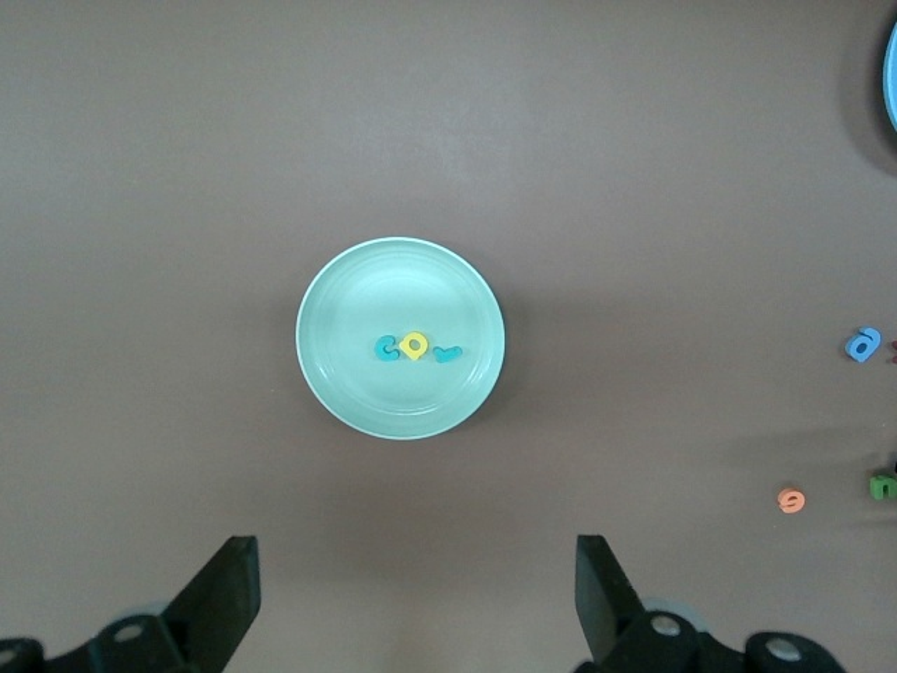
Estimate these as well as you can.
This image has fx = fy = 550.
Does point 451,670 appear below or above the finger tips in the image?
Below
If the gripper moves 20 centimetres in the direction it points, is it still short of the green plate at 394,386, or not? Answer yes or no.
Yes
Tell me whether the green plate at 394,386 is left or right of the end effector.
left
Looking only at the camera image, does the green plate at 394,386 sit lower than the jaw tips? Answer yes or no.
No
